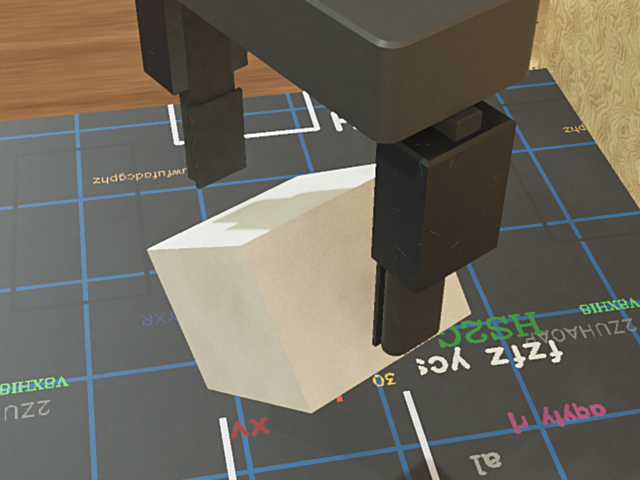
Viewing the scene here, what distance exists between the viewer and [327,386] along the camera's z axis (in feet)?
1.047

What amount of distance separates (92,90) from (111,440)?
61.6 centimetres

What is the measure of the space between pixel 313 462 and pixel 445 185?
0.179m

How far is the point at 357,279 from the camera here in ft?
1.068

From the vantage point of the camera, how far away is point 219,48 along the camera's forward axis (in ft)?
1.130

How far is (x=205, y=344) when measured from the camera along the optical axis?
364 mm

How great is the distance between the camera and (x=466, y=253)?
28.1cm

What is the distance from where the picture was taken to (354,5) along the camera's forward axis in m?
0.236

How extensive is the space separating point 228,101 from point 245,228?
51 mm

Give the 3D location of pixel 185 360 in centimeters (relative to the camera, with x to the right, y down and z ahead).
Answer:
(-5.6, 5.0, 43.9)

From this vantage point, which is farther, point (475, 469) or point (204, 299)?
point (475, 469)

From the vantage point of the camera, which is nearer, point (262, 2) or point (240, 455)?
point (262, 2)

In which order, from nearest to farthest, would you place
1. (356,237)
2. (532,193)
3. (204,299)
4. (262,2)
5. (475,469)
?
(262,2), (356,237), (204,299), (475,469), (532,193)

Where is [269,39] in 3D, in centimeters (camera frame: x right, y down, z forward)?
(-1.2, -5.0, 26.0)

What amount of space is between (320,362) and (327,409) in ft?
0.353

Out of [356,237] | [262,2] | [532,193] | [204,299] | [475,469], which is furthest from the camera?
[532,193]

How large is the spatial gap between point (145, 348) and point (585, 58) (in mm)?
283

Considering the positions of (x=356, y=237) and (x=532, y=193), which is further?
(x=532, y=193)

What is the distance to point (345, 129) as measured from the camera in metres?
0.563

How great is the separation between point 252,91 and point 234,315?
0.695 metres

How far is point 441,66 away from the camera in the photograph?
0.777ft

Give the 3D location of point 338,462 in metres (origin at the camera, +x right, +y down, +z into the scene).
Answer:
(0.007, 0.085, 0.402)

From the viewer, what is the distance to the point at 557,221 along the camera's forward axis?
51.0cm
